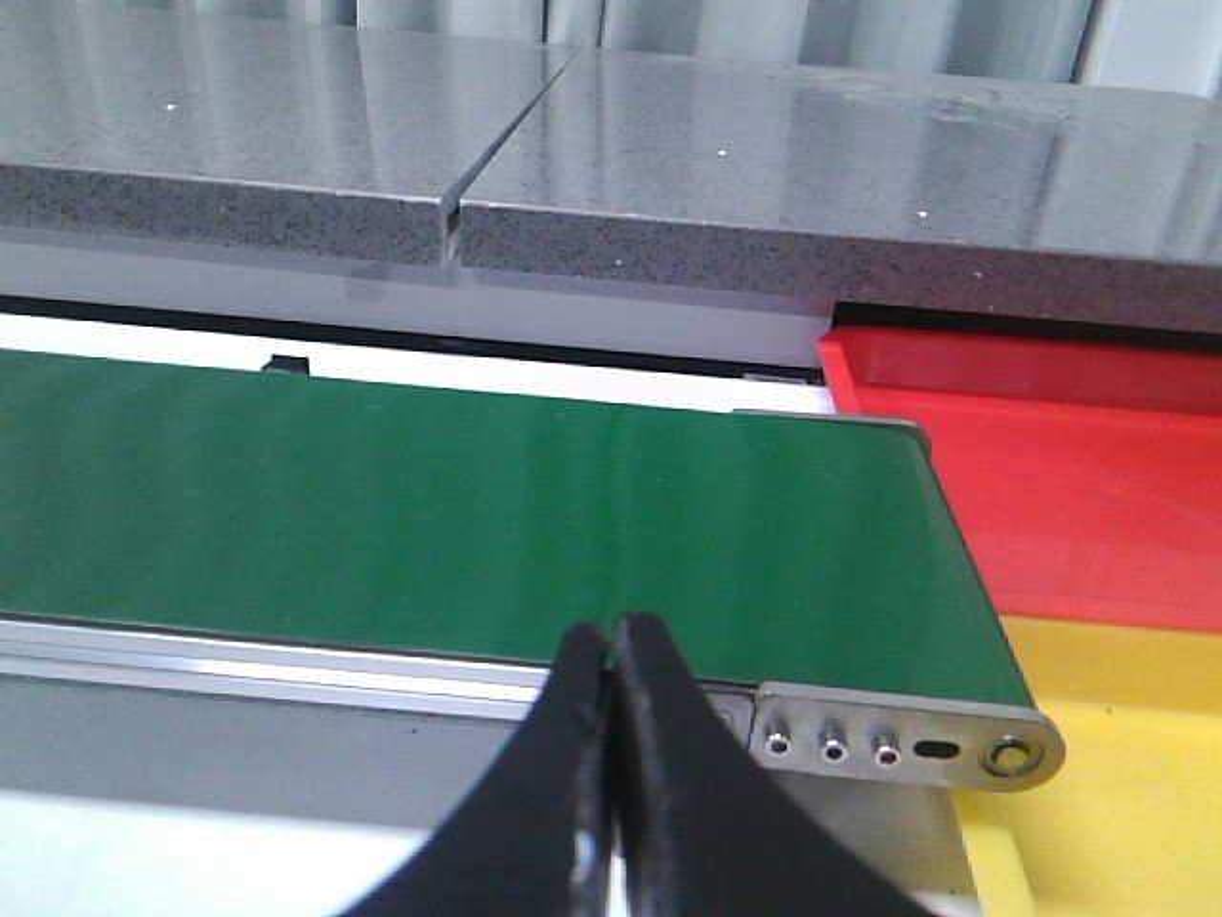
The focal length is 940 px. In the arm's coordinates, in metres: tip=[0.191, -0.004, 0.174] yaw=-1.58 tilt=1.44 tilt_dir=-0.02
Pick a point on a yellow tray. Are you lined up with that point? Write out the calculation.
Yellow tray: pixel (1117, 839)
Spot straight below the gripper: below the image
Error right in the image ≈ 0.162 m
Error up in the image ≈ 0.114 m
Image right, in the arm's axes = (cos(yaw), sin(yaw)) = (cos(-1.58), sin(-1.58)) = (-0.009, -1.000)
Image up, in the arm's axes = (-sin(yaw), cos(yaw)) = (1.000, -0.009)
Move = error right × image right + error up × image up = 0.162 × (-0.009, -1.000) + 0.114 × (1.000, -0.009) = (0.113, -0.163) m
New position = tip + move = (0.191, -0.004) + (0.113, -0.163) = (0.304, -0.167) m
Length of the move = √(0.113² + (-0.163)²) = 0.198 m
Lined up (within 0.02 m)? 0.198 ≥ 0.02, so no
